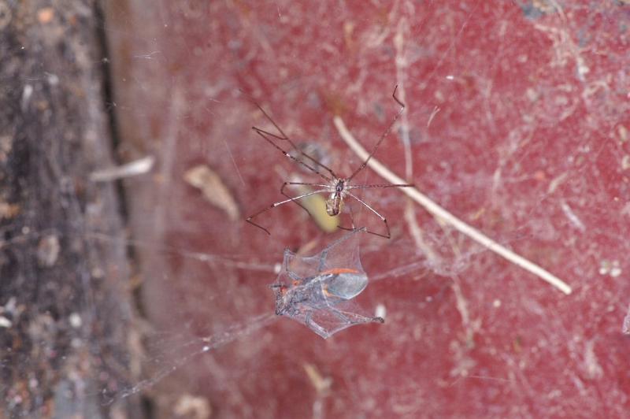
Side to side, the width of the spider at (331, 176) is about 2 centimeters.
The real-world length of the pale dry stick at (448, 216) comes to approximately 4 centimeters.
